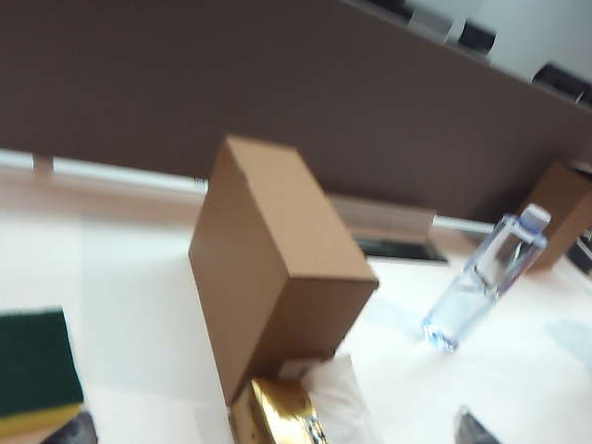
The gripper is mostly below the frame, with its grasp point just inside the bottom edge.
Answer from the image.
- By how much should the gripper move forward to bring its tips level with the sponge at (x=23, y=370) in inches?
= 8.0
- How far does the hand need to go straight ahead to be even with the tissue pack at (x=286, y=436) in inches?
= 7.5
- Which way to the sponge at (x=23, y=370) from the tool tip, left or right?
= left
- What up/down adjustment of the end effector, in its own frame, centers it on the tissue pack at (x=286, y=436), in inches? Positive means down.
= 9.5
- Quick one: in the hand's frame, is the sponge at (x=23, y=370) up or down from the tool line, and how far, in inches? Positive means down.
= 7.2
